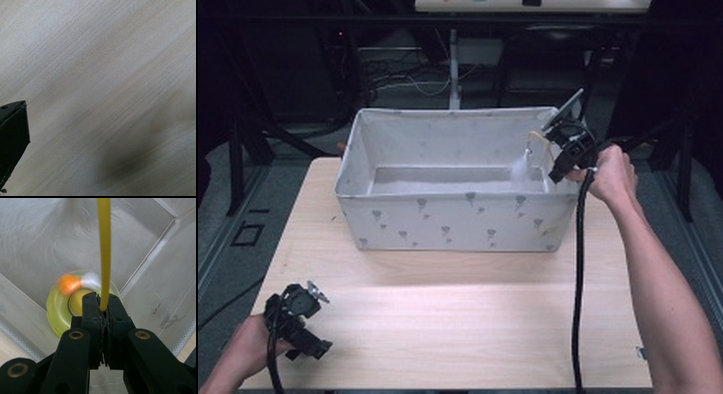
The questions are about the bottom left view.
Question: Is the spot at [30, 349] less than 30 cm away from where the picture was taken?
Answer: yes

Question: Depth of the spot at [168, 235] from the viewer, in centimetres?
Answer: approx. 31.6 cm

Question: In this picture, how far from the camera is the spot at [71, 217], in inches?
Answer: approx. 11.7 in

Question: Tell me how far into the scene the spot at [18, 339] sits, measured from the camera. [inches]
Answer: approx. 4.2 in

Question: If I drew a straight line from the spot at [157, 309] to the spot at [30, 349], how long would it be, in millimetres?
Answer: approx. 114 mm

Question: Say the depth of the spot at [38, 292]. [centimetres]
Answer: approx. 28.5 cm

